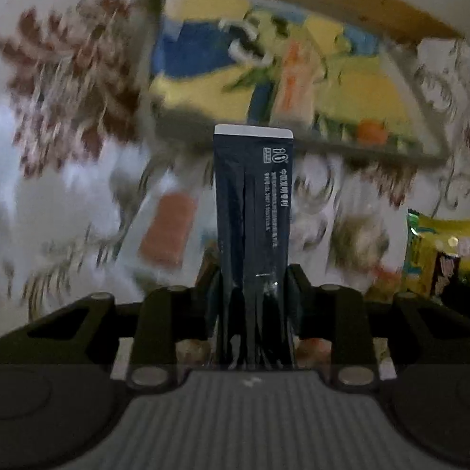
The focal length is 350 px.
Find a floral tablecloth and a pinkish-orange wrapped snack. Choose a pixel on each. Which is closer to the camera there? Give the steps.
Floral tablecloth: pixel (13, 96), depth ≈ 22.2 cm
Pinkish-orange wrapped snack: pixel (168, 232), depth ≈ 27.2 cm
Comparison: 22.2 < 27.2
Answer: floral tablecloth
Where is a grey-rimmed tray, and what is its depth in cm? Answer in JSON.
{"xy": [345, 144], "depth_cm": 32.5}
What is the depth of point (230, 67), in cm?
35.8
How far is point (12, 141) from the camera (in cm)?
22.1
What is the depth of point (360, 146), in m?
0.335
